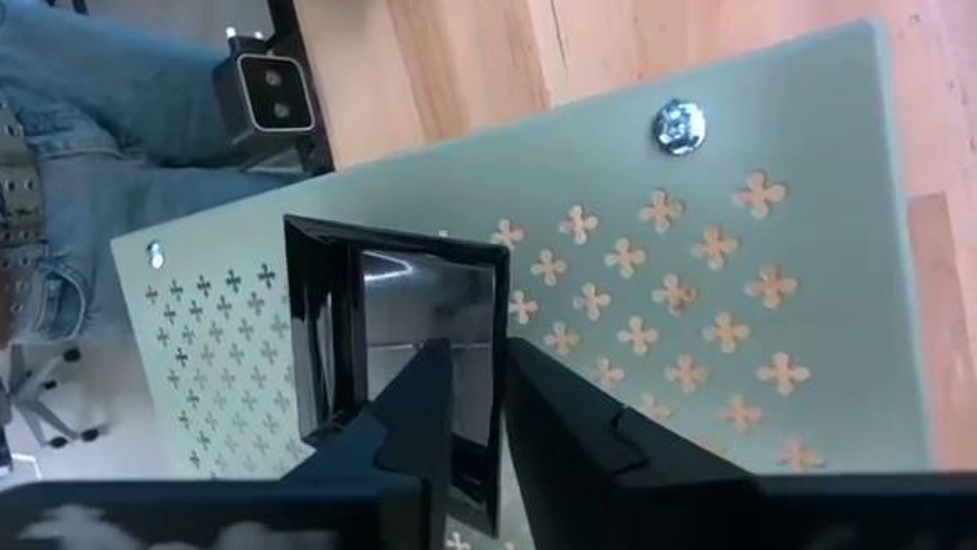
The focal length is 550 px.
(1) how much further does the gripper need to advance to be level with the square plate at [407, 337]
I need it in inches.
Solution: 0.6 in more.
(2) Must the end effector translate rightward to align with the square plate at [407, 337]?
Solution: Nope.
